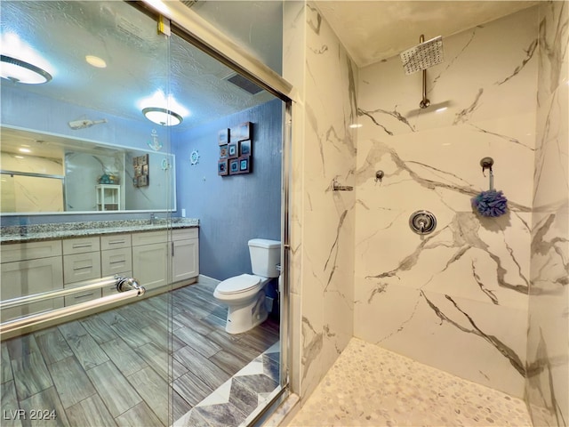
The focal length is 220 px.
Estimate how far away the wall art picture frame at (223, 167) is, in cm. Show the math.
Opposite edges: (223, 158), (223, 176)
True size ~ 22.3 cm
Apparent size = 176 - 158 = 18 px
Distance from the camera = focal length * true size / apparent size = 220 * 22.3 / 18 = 272.6 cm
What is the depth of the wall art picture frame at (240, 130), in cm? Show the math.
Opposite edges: (229, 131), (252, 131)
True size ~ 25.7 cm
Apparent size = 252 - 229 = 23 px
Distance from the camera = focal length * true size / apparent size = 220 * 25.7 / 23 = 245.8 cm
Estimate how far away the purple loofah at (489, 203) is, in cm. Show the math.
Opposite edges: (471, 203), (507, 203)
True size ~ 22.1 cm
Apparent size = 507 - 471 = 36 px
Distance from the camera = focal length * true size / apparent size = 220 * 22.1 / 36 = 135.1 cm
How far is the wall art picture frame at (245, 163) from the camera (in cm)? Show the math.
Opposite edges: (245, 155), (245, 173)
True size ~ 20.3 cm
Apparent size = 173 - 155 = 18 px
Distance from the camera = focal length * true size / apparent size = 220 * 20.3 / 18 = 248.1 cm
